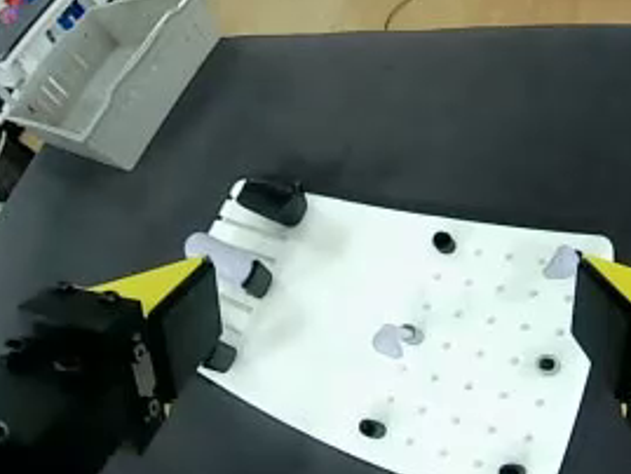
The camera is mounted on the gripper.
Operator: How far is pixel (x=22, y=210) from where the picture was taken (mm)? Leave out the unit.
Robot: 656
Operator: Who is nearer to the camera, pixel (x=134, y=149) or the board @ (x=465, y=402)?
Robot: board @ (x=465, y=402)
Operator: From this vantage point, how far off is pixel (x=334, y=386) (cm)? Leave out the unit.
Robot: 29.6
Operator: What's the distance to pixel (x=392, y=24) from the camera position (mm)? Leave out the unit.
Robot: 1640
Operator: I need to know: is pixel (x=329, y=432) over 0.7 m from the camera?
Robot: no
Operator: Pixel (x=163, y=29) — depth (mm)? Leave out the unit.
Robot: 513
